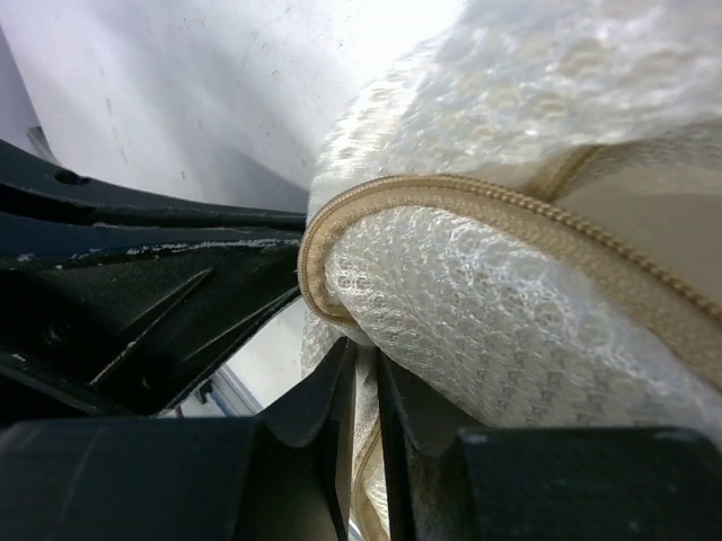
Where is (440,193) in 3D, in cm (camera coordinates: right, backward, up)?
(1.3, -8.4, 1.6)

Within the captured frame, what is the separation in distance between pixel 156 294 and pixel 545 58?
0.382 ft

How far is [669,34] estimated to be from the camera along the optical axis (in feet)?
0.198

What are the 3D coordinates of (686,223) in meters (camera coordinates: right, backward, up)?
(0.048, -0.067, 0.008)

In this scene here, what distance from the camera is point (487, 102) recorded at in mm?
77

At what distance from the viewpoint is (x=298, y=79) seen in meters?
0.130

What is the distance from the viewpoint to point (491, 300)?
8.0cm

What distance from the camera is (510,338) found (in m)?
0.080

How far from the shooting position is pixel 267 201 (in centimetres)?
17.4

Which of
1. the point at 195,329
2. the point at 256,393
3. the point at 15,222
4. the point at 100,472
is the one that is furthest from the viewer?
the point at 256,393

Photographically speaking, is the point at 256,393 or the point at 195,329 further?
the point at 256,393

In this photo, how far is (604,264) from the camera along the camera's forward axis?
0.071m

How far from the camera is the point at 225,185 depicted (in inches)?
7.76

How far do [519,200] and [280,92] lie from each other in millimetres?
95

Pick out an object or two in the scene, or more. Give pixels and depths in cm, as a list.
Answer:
- bag (508, 317): 7.9 cm

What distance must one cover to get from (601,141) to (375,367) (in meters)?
0.078

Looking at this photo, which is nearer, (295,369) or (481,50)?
(481,50)
